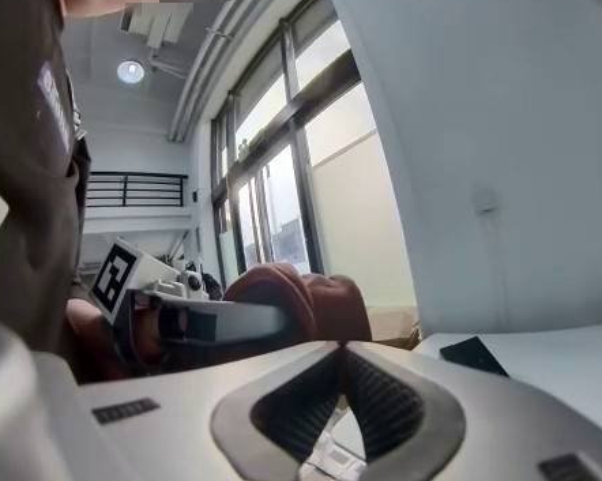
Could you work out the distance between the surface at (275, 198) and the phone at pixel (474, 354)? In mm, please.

2038 mm.

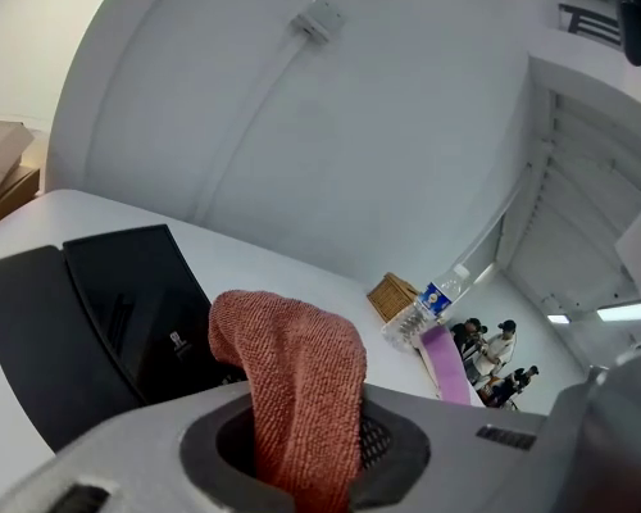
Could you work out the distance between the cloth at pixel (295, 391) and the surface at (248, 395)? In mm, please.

22 mm.

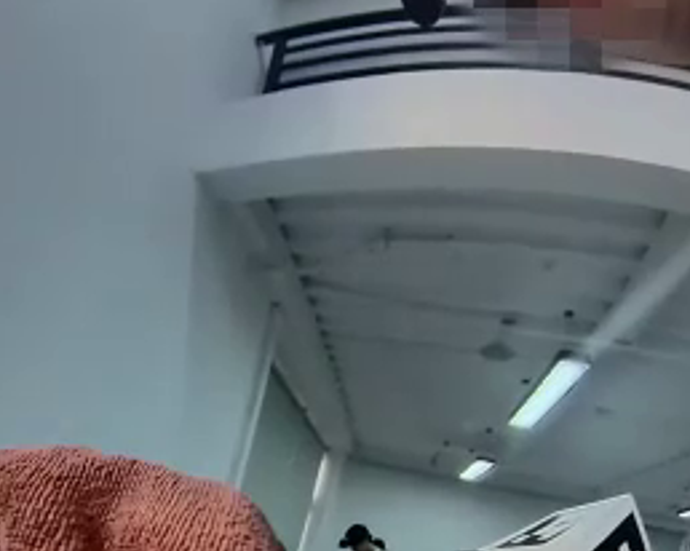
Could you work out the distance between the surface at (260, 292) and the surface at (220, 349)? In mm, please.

573 mm.

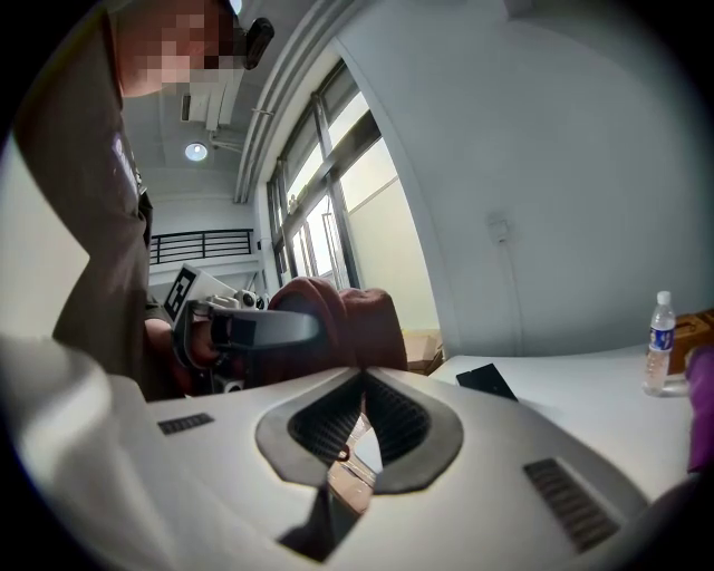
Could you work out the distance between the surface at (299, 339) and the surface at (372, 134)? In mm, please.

1685 mm.

